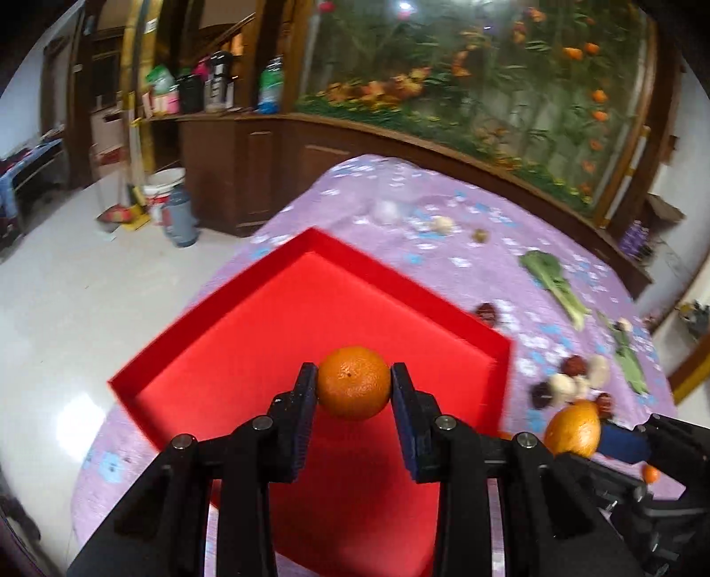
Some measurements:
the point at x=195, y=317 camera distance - 17.4 cm
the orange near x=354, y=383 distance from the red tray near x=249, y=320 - 13.7 cm
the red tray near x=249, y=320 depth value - 21.2 cm
